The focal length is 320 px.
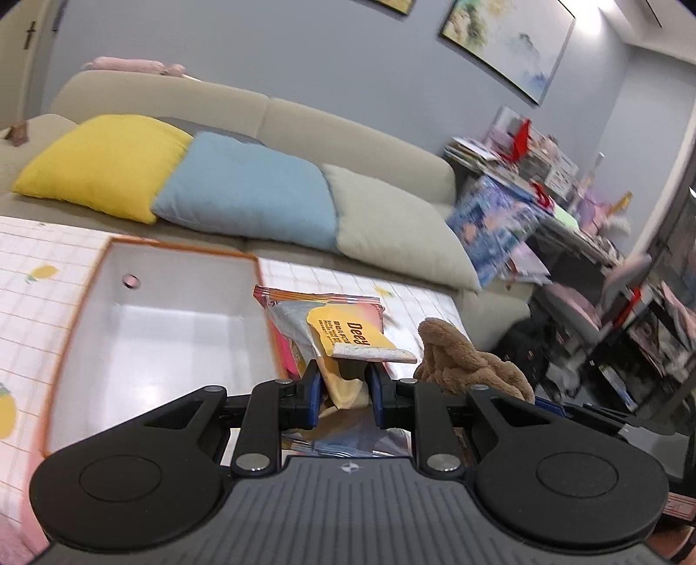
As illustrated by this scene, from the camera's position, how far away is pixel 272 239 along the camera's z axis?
70.6 centimetres

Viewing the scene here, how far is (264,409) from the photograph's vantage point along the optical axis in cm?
8.1

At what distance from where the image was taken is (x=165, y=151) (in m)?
0.652

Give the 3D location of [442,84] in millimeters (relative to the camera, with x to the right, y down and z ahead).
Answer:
(478, -1055, 1374)

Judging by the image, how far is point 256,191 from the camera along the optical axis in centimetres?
67.0

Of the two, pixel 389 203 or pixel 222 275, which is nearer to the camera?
pixel 222 275

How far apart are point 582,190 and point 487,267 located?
1.396m

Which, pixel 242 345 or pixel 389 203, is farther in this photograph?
pixel 389 203

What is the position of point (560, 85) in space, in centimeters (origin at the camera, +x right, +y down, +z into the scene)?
(133.1, -129.5, 141.4)

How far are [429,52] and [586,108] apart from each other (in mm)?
1279

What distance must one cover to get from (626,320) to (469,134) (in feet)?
4.328

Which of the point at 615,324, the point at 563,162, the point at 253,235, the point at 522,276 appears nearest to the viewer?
the point at 253,235

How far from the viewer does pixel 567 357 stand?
1.512 meters

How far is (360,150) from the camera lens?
132.7cm

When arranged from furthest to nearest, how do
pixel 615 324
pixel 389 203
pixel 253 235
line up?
pixel 615 324 → pixel 389 203 → pixel 253 235

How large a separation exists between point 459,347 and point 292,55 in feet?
4.804

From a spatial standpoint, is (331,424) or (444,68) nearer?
(331,424)

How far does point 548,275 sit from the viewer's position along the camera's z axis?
109.2cm

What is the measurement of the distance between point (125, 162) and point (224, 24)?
0.972 metres

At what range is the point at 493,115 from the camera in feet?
5.006

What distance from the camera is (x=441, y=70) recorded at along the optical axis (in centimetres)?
132.3

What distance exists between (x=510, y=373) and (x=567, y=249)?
172.3cm

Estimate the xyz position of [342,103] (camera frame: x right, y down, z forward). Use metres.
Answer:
(-0.032, -0.879, 1.343)
